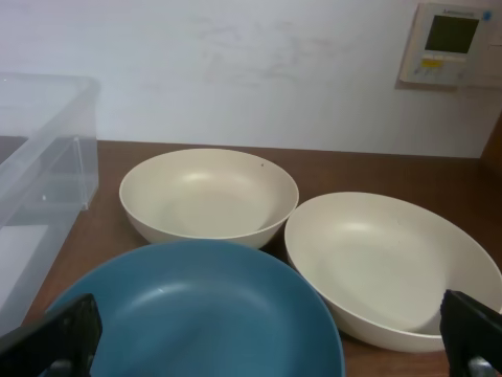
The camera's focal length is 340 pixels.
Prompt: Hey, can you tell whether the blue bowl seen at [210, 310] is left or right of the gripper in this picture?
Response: Left.

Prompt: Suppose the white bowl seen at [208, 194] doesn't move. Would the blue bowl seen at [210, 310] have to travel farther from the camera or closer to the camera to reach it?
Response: Farther.

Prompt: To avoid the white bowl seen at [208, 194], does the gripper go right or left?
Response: Right.

